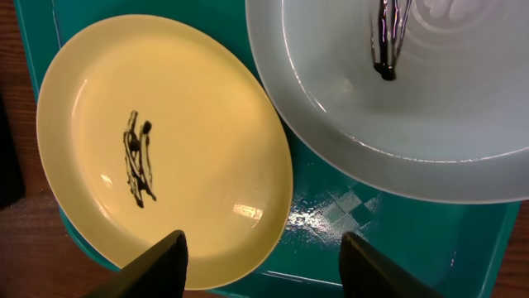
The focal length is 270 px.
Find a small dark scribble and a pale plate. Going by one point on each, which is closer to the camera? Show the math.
Small dark scribble: at (136, 144), depth: about 19.5 cm
Pale plate: at (140, 63), depth: about 17.4 cm
Compare the depths: 17.4 < 19.5
Closer: pale plate
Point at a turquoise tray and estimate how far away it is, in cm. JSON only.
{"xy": [445, 240], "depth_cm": 16.1}
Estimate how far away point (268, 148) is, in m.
0.168
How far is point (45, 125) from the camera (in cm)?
19.0
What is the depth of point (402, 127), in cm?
14.3
